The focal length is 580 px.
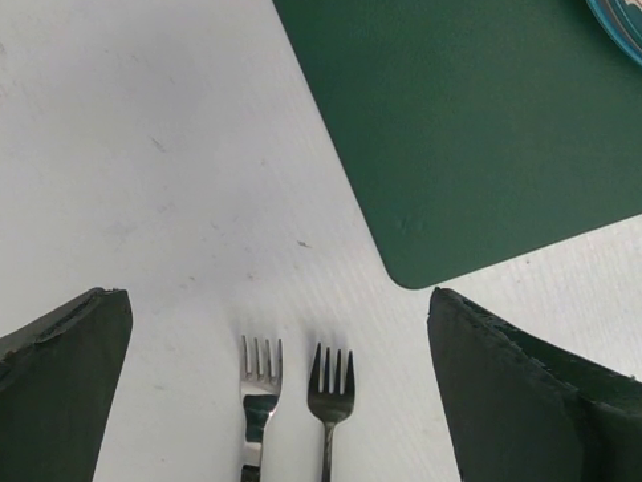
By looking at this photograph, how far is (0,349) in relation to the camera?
0.307 feet

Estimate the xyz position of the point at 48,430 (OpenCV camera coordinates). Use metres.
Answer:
(-0.048, 0.033, 0.098)

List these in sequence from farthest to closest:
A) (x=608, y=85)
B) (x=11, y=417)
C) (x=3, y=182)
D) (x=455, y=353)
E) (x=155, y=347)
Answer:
(x=155, y=347)
(x=3, y=182)
(x=608, y=85)
(x=455, y=353)
(x=11, y=417)

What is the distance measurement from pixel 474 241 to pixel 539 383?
0.219m

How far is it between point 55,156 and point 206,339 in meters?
0.133

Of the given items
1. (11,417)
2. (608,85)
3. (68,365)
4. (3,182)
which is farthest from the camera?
(3,182)

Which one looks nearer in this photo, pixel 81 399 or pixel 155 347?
pixel 81 399

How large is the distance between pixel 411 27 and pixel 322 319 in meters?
0.159

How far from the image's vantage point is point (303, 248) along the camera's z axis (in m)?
0.309

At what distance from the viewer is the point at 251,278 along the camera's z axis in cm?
31.8

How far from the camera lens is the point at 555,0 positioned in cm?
25.8

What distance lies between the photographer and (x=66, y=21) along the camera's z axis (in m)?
0.275

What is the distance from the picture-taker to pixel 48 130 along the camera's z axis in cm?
29.5

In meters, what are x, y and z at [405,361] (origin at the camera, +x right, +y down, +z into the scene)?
(0.046, 0.067, 0.329)

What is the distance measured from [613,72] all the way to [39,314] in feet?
1.094

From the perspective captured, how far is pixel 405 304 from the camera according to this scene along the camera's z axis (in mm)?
317

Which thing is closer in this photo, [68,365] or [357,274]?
[68,365]

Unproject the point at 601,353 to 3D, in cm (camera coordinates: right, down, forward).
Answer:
(14.9, 6.0, 31.9)

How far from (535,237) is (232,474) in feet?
0.768

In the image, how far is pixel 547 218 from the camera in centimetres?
29.4

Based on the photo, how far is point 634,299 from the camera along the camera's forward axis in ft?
1.008

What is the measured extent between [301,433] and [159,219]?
155mm
